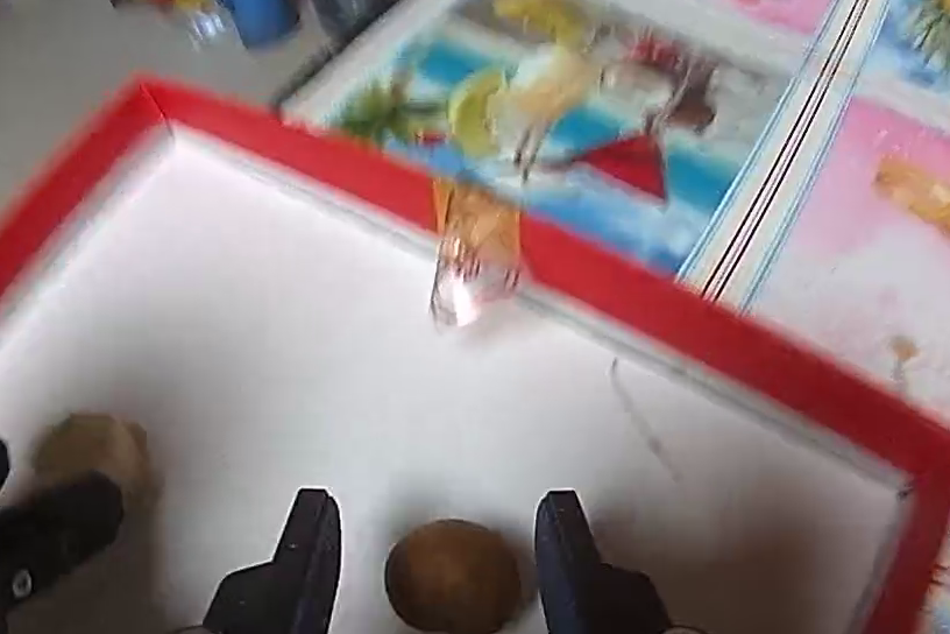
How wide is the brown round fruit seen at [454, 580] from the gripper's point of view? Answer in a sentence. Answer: From the image, the width of the brown round fruit seen at [454, 580] is estimated at 2.6 cm.
